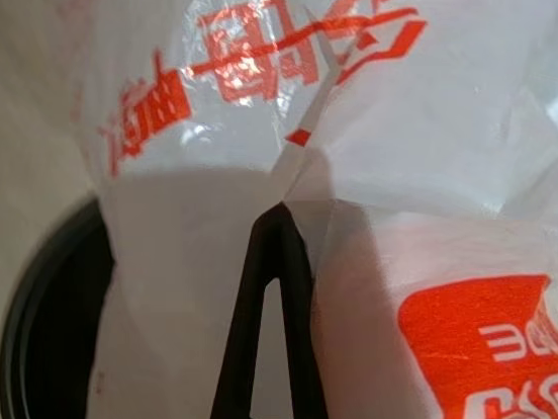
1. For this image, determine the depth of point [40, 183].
71.1 cm.
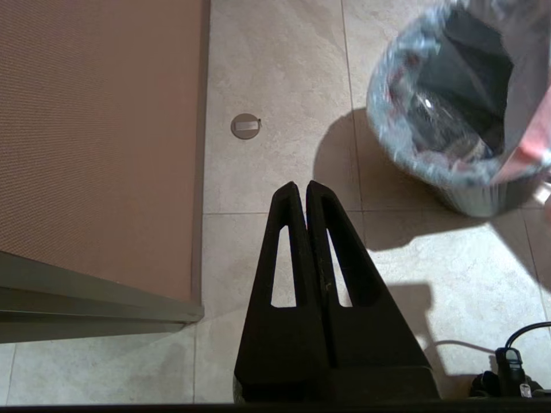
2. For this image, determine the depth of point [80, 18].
28.0 cm.
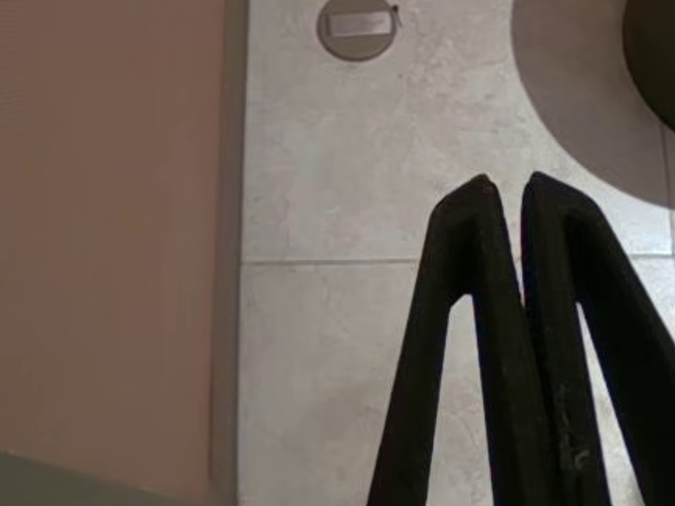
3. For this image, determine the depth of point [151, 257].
52.2 cm.
